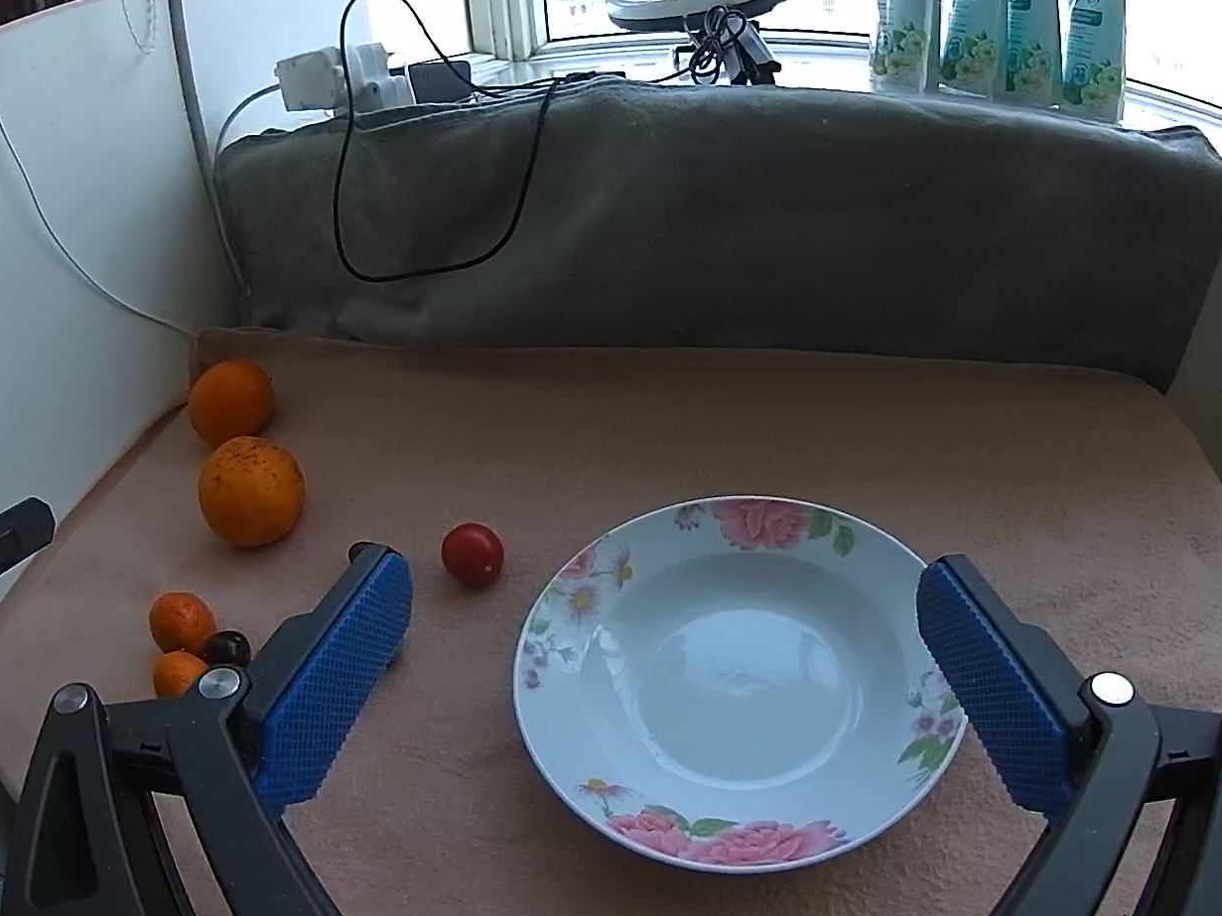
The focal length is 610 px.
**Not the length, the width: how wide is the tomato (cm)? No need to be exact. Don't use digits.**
three centimetres

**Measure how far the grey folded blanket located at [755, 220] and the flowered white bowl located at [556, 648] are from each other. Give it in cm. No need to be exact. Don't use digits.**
twenty-seven centimetres

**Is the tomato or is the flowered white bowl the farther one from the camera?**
the tomato

